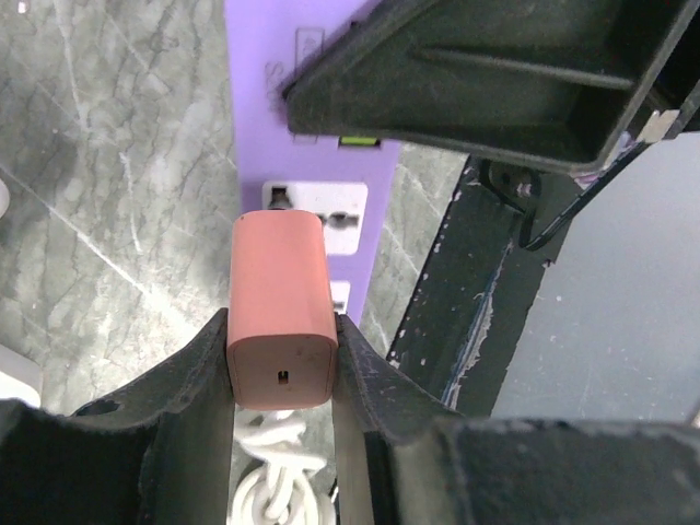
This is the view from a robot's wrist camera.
How far back from the lens is the pink plug near x=280, y=317 (cm)? Leave out the unit. Answer: 11.0
What's the distance to the point at x=574, y=117 from the camera position (cm)? Leave out the unit. Answer: 12.5
If you measured from the camera, would the point at x=253, y=84 or the point at x=482, y=378 be closer? Answer: point at x=253, y=84
How far does the camera sit from the point at x=435, y=230 (cm)? Leave out the unit. Answer: 32.0
how far away is the point at x=222, y=434 from the pink plug near x=280, y=317
Measure in cm. Leave out the unit. Answer: 2.9
How far is the point at x=222, y=434 from where the picture was taken (cm)? Leave out the unit. Answer: 10.1
